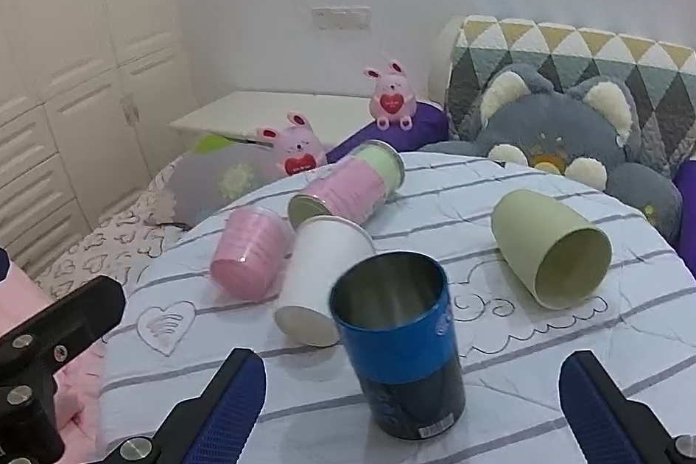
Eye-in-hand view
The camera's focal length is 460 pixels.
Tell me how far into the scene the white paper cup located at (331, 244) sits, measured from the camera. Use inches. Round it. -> about 14 in
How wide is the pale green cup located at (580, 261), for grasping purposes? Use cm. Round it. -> about 7 cm
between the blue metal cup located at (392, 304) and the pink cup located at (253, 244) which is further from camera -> the pink cup
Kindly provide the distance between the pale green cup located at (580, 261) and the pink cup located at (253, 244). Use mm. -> about 292 mm
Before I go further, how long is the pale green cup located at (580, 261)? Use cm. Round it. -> about 12 cm
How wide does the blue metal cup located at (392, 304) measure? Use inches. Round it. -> about 2 in
